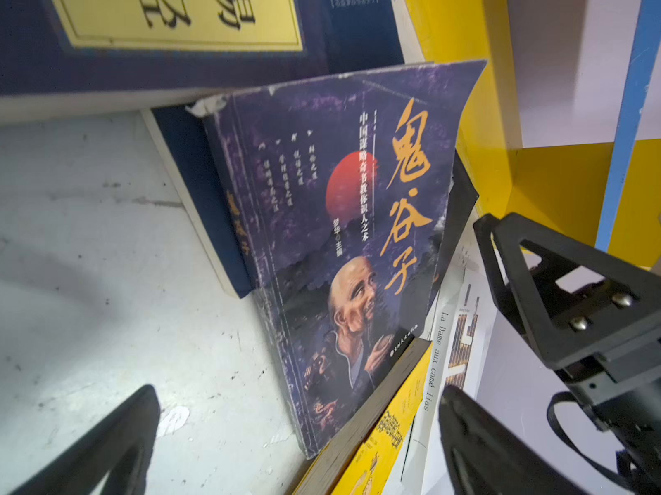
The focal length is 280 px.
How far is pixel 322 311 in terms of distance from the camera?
0.524 feet

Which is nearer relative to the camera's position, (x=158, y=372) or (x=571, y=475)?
(x=158, y=372)

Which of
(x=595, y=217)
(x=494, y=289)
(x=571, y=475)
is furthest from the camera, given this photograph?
(x=571, y=475)

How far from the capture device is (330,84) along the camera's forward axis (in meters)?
0.116

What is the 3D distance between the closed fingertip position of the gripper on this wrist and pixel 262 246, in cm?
6.0

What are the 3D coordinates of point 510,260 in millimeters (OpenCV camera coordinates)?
(108, 7, 182)

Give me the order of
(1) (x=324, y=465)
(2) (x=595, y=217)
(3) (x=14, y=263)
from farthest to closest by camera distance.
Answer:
(2) (x=595, y=217), (1) (x=324, y=465), (3) (x=14, y=263)

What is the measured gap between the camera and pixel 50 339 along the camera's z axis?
0.090 metres

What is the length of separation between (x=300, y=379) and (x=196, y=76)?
14.9 cm

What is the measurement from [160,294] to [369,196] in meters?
0.114

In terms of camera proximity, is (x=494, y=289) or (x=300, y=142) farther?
(x=494, y=289)

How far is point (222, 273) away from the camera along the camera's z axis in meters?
0.132

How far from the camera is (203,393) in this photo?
0.140 m

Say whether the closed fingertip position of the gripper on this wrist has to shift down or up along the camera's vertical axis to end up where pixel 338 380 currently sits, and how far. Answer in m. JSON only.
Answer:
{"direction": "down", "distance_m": 0.034}

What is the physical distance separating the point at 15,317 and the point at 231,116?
0.097 m

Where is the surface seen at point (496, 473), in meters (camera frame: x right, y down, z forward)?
(0.043, 0.055, 0.078)

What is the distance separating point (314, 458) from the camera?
8.75 inches

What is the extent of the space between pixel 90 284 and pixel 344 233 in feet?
0.378

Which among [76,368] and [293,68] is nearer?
[76,368]

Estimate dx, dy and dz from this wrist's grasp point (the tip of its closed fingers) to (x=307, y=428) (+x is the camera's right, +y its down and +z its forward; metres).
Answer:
(-0.005, 0.060, 0.087)

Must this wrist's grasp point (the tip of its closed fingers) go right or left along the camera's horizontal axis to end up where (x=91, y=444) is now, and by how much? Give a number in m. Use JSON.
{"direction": "left", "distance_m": 0.047}

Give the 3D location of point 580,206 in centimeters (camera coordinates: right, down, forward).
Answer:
(39.7, -6.3, 49.3)

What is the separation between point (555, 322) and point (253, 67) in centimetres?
20.5

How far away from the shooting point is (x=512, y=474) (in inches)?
2.82

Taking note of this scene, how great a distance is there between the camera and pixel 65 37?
68mm

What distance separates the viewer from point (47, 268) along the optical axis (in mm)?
87

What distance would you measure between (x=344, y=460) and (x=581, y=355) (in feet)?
0.525
